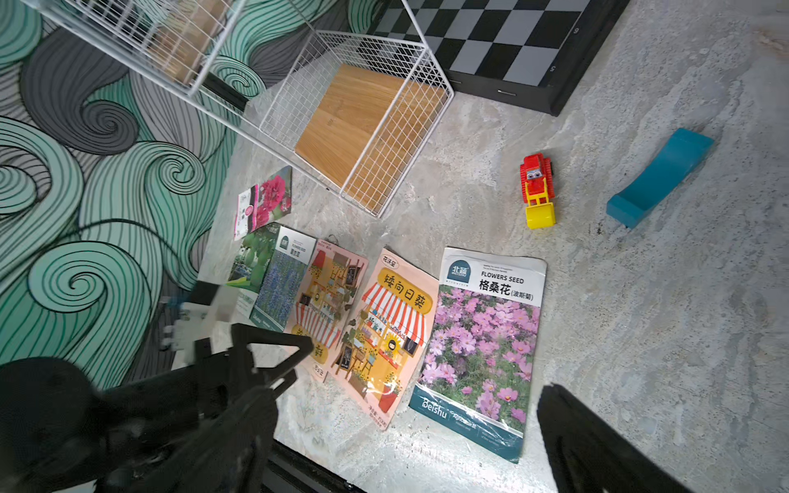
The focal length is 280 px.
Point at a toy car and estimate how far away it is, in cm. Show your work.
Pixel: (535, 168)
Edge pixels: (522, 192), (553, 189)
Apparent span = sqrt((553 - 522)**2 + (192 - 189)**2) = 31 px
Real span ~ 3.0 cm
Distance = focal length * real span / apparent span = 280 * 3.0 / 31 = 27.1 cm
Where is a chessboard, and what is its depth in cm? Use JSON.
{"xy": [502, 45], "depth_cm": 31.9}
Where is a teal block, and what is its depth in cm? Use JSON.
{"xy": [686, 148], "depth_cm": 22.0}
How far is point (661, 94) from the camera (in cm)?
25.7
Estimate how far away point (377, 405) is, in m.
0.332
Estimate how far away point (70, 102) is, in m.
0.562
